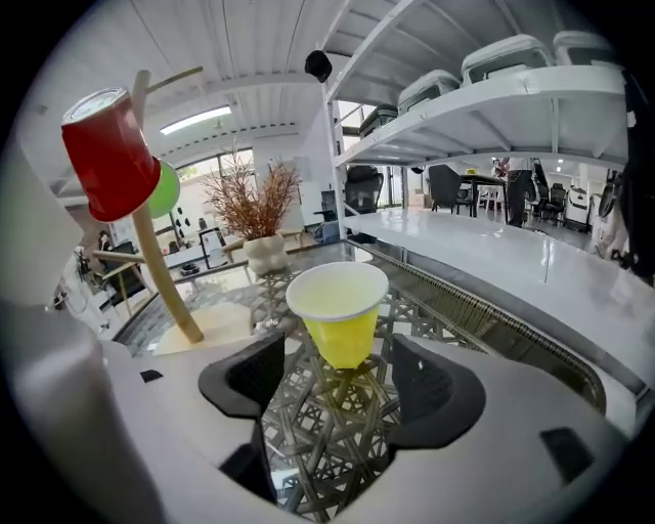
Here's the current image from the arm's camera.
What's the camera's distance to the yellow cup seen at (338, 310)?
0.084 metres

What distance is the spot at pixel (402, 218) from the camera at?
0.800 metres

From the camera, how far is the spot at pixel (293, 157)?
3.323 metres

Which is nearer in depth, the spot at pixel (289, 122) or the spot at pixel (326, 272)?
the spot at pixel (326, 272)

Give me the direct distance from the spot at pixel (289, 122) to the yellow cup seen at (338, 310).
4.555 metres

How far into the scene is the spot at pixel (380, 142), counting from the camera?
0.473 metres

